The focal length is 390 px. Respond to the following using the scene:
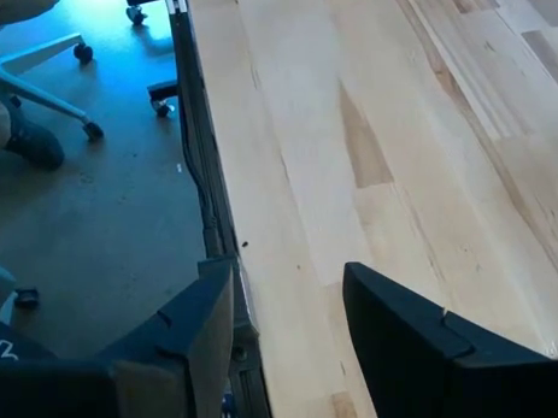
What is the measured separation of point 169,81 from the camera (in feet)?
4.066

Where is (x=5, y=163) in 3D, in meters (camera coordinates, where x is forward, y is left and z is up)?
(1.190, 0.872, 0.146)

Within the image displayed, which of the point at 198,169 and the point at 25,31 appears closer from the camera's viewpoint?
the point at 198,169

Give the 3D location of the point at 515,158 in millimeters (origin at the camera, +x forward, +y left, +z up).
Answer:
(330, -194, 42)

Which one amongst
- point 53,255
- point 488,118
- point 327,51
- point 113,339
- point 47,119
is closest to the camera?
point 488,118

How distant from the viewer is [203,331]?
2.63 inches

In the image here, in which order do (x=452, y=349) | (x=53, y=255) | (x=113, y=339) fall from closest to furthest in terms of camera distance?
(x=452, y=349)
(x=113, y=339)
(x=53, y=255)

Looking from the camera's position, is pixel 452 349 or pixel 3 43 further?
pixel 3 43

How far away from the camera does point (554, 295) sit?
0.280m

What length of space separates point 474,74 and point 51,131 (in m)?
1.291

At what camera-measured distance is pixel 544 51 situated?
386 millimetres

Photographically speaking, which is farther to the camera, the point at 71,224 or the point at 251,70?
the point at 71,224

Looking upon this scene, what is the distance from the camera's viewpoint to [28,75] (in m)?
1.356

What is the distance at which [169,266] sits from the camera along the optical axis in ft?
3.494

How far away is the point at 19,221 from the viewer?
1.108 meters

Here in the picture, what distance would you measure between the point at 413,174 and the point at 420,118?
0.058 meters

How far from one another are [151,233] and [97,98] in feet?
1.845

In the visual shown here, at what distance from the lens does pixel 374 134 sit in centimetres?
33.8

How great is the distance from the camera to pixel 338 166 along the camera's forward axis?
32.3 centimetres

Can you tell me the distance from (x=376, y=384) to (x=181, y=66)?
0.352 metres

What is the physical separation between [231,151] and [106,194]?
0.962 metres

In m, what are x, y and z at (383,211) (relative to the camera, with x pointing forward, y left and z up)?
(0.306, -0.080, -0.002)

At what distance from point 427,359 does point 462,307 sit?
0.775 feet
